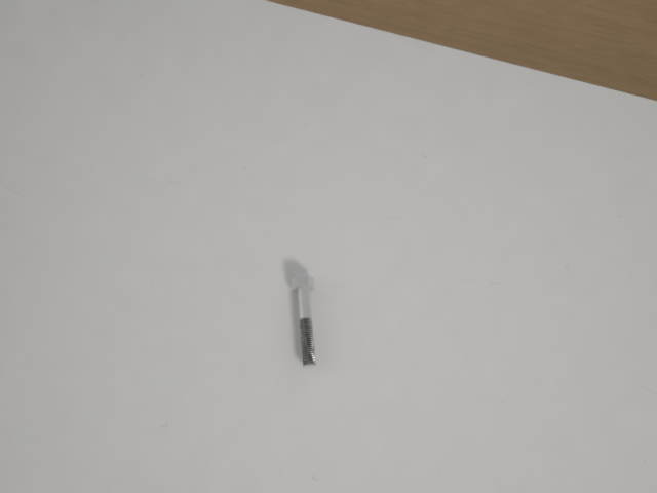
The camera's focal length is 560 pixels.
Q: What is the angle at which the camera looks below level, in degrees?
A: 64
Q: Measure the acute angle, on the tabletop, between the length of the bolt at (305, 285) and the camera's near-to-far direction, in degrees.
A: 6
